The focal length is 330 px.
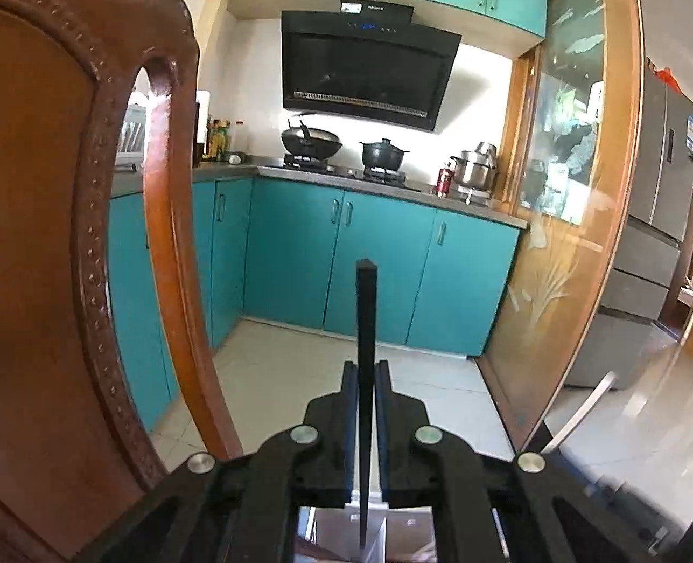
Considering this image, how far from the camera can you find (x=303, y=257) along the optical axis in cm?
157.2

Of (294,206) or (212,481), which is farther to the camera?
(294,206)

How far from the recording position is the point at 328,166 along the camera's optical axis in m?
1.520

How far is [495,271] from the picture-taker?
4.925ft

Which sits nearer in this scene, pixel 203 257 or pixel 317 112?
pixel 203 257

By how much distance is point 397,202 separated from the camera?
144.6cm

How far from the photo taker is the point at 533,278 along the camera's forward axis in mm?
1289

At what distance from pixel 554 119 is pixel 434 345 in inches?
51.85

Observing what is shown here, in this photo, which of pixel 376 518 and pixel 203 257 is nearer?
pixel 376 518

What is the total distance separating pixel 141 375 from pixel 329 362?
870mm

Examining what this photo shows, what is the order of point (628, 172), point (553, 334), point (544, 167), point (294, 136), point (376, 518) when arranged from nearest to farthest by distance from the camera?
point (376, 518) → point (628, 172) → point (553, 334) → point (544, 167) → point (294, 136)

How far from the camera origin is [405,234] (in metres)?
1.488

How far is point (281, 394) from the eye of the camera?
1.225 metres

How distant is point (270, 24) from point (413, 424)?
237.7 cm

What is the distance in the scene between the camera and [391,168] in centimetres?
163.8

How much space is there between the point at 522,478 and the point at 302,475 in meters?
0.052

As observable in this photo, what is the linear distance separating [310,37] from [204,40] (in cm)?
58.9

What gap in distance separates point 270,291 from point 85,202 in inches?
60.18

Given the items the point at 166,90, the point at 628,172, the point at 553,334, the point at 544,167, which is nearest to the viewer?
the point at 166,90

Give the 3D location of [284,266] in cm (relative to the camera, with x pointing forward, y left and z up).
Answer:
(159.7, 30.6, 7.2)

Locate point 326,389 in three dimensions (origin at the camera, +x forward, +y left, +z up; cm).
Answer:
(130.4, 8.5, -44.3)

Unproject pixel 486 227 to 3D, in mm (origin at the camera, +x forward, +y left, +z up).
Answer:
(1436, -653, 256)

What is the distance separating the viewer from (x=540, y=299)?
1193mm
